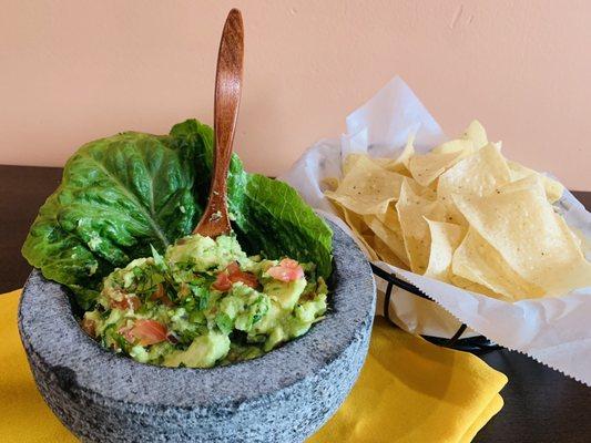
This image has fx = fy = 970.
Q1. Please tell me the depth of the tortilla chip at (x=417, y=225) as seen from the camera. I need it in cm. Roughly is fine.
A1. Roughly 62 centimeters from the viewpoint.

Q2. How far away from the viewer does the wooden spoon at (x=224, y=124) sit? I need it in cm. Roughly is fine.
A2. Looks like 54 centimeters.

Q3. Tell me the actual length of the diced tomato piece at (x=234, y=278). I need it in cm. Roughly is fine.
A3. Maybe 2 centimeters.

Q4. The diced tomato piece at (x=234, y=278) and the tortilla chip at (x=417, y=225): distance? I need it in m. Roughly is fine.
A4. About 0.17 meters apart.

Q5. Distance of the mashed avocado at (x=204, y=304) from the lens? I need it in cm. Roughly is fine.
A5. I'd estimate 48 centimeters.

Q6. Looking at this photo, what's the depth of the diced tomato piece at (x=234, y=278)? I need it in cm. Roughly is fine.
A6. It's roughly 49 centimeters from the lens.

